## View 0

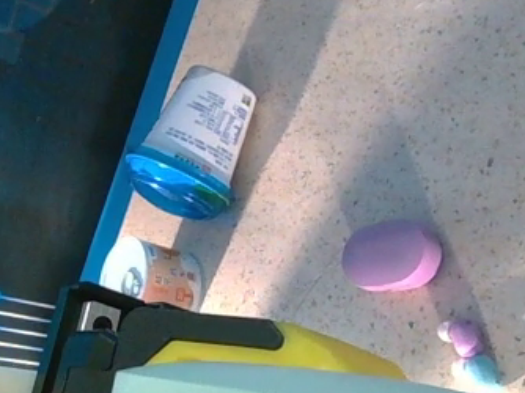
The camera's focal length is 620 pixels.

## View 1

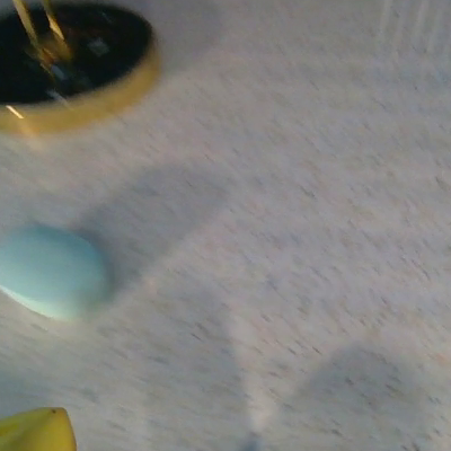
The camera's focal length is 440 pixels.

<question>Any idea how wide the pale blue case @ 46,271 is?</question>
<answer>About 5.6cm.</answer>
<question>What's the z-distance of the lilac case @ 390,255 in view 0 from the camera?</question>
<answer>About 36.4cm.</answer>
